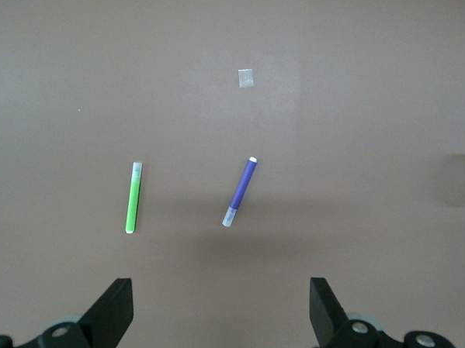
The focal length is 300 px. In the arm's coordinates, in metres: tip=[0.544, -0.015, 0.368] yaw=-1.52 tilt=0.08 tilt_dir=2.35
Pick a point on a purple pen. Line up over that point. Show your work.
Purple pen: at (241, 189)
Going straight down, the gripper lands at: (247, 177)
Error right in the picture ≈ -0.012 m
Error up in the picture ≈ -0.021 m
Picture right, in the arm's axes = (cos(yaw), sin(yaw)) = (cos(-1.52), sin(-1.52)) = (0.051, -0.999)
Picture up, in the arm's axes = (-sin(yaw), cos(yaw)) = (0.999, 0.051)
Move = error right · picture right + error up · picture up = -0.012 · (0.051, -0.999) + (-0.021) · (0.999, 0.051) = (-0.022, 0.011) m
New position = tip + move = (0.544, -0.015) + (-0.022, 0.011) = (0.522, -0.004) m
Length of the move = √((-0.022)² + 0.011²) = 0.025 m
Already lined up (within 0.02 m)? 0.025 ≥ 0.02, so no
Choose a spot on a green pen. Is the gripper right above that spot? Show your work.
Green pen: at (137, 166)
Going straight down, the gripper lands at: (247, 177)
Error right in the picture ≈ -0.196 m
Error up in the picture ≈ 0.021 m
Picture right, in the arm's axes = (cos(yaw), sin(yaw)) = (cos(-1.52), sin(-1.52)) = (0.051, -0.999)
Picture up, in the arm's axes = (-sin(yaw), cos(yaw)) = (0.999, 0.051)
Move = error right · picture right + error up · picture up = -0.196 · (0.051, -0.999) + 0.021 · (0.999, 0.051) = (0.011, 0.197) m
New position = tip + move = (0.544, -0.015) + (0.011, 0.197) = (0.555, 0.182) m
Length of the move = √(0.011² + 0.197²) = 0.197 m
Lined up (within 0.02 m)? 0.197 ≥ 0.02, so no
